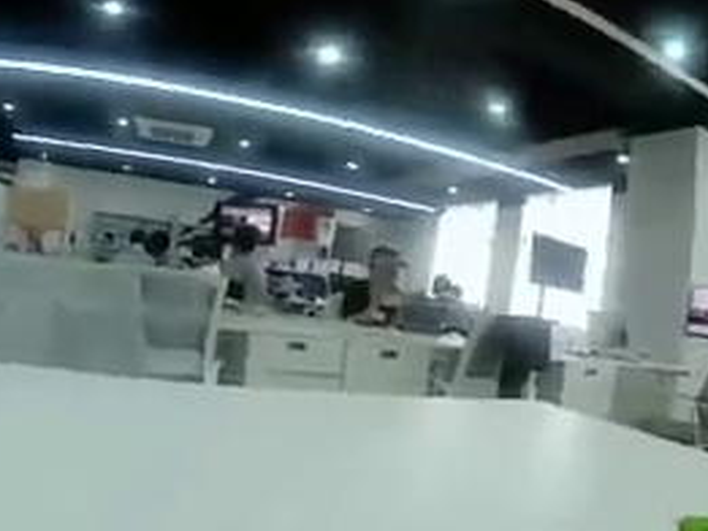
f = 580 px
the depth at pixel column 351, row 96?
A) 5.18 metres B) 11.36 metres C) 54.71 metres D) 24.93 metres
A)
At what distance from the camera does pixel column 646, row 182 appear?
A) 4.15 metres B) 2.00 metres C) 2.88 metres D) 1.39 metres
A)
How much distance separates the camera from pixel column 362, row 20?
A) 3.87 metres B) 2.46 metres
A)
How long would a straight line from pixel column 674, row 185 to pixel column 646, row 182 be?
A) 0.19 metres B) 0.12 metres C) 0.29 metres
C)
Range to pixel column 391, row 134?
A) 5.56 metres B) 3.70 metres
A)
At what distance from the camera does pixel column 514, row 334 appear?
A) 4.80 metres B) 2.35 metres
B)
I'd like the distance from the camera to pixel column 674, row 185.
A) 3.88 metres B) 0.91 metres C) 0.44 metres D) 1.88 metres
A)
